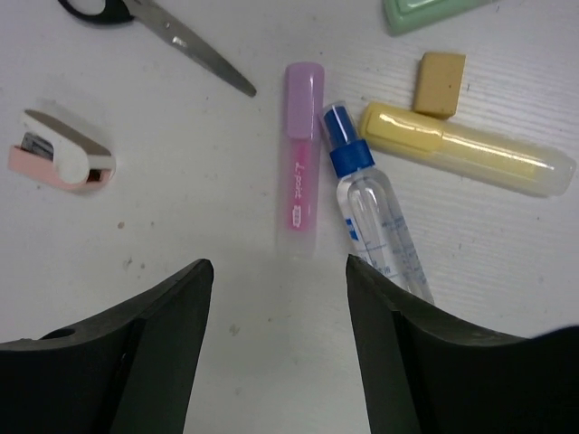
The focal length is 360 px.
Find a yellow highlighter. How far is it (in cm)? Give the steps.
Position in the image: (531, 169)
Endpoints: (460, 174), (472, 129)
Apparent size = √((472 - 460)² + (174 - 129)²) = 47 px
Real size ≈ 2.6 cm
Distance from the camera = focal length · real size / apparent size = 360 · 2.6 / 47 = 19.9 cm
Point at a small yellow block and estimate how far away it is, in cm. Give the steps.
Position in the image: (439, 81)
Endpoints: (433, 116), (444, 52)
Apparent size = √((444 - 433)² + (116 - 52)²) = 65 px
Real size ≈ 3.5 cm
Distance from the camera = focal length · real size / apparent size = 360 · 3.5 / 65 = 19.4 cm
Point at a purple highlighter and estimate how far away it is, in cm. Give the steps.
Position in the image: (304, 76)
Endpoints: (294, 255), (305, 62)
Apparent size = √((305 - 294)² + (255 - 62)²) = 193 px
Real size ≈ 11.8 cm
Distance from the camera = focal length · real size / apparent size = 360 · 11.8 / 193 = 22.0 cm
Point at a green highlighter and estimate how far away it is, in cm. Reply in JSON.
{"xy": [407, 15], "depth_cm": 19.7}
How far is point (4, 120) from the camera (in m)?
0.256
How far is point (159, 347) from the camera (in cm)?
9.0
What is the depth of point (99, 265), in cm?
25.7
